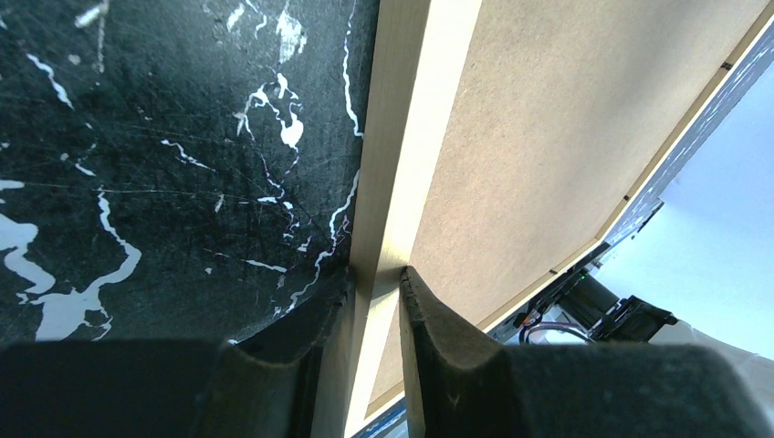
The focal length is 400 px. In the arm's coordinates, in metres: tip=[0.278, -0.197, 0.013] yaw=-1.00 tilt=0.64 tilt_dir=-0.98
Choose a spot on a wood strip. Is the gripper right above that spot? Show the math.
Wood strip: pixel (425, 26)
Spot straight below the gripper: (373, 270)
Gap right in the picture ≈ 0.010 m
Gap up in the picture ≈ 0.090 m
Picture right, in the arm's axes = (cos(yaw), sin(yaw)) = (cos(-1.00), sin(-1.00)) = (0.540, -0.841)
Picture up, in the arm's axes = (-sin(yaw), cos(yaw)) = (0.841, 0.540)
Move = gap right · picture right + gap up · picture up = 0.010 · (0.540, -0.841) + 0.090 · (0.841, 0.540) = (0.081, 0.040) m
Goal = tip + move = (0.278, -0.197) + (0.081, 0.040) = (0.359, -0.157) m
Distance to move = √(0.081² + 0.040²) = 0.090 m
Lined up (within 0.02 m)? 0.090 ≥ 0.02, so no
